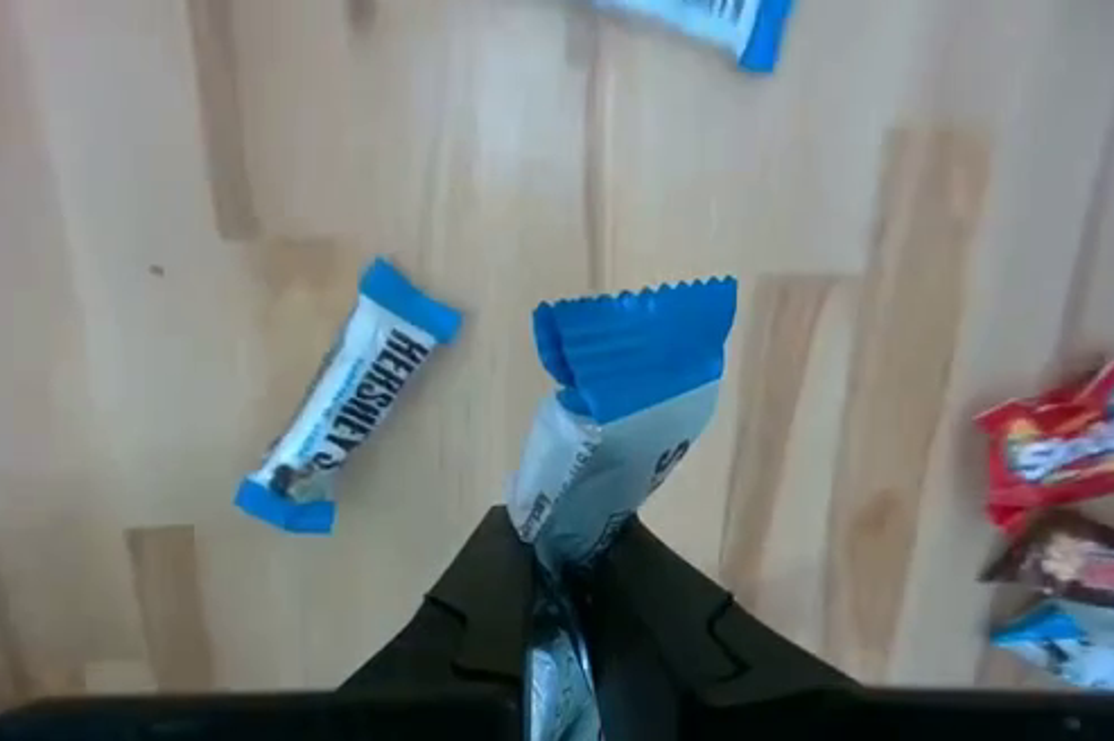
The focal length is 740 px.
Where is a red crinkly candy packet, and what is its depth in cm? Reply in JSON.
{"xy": [1067, 432], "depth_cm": 27.4}
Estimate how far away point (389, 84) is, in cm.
21.7
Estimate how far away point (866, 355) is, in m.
0.27
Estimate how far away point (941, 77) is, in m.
0.24
